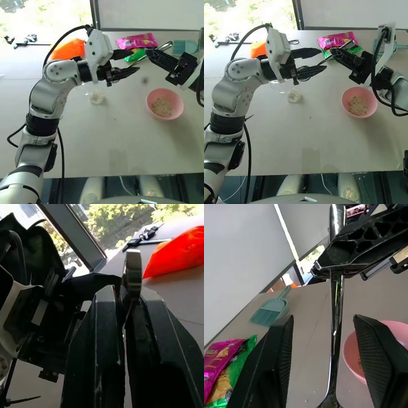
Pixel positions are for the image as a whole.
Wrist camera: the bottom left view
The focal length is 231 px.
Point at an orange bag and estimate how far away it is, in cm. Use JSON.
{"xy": [185, 251], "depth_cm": 51.2}
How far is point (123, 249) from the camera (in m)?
0.88
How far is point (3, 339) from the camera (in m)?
0.18
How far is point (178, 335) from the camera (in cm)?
6.6
